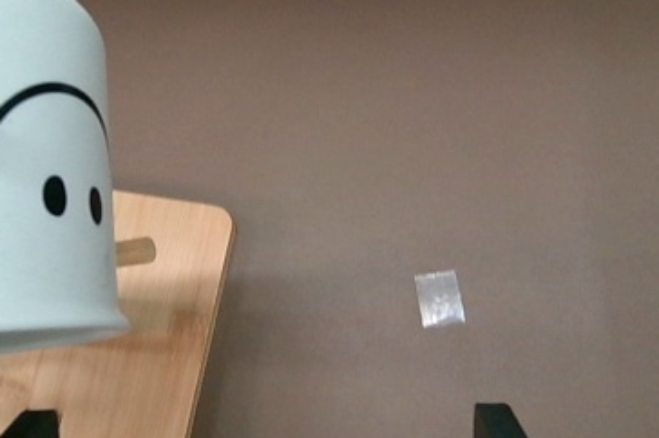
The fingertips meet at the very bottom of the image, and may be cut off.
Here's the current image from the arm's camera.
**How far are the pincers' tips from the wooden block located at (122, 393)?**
25.0 cm

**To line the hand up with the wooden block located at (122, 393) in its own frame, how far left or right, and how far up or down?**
9.6 cm left / 8.6 cm down

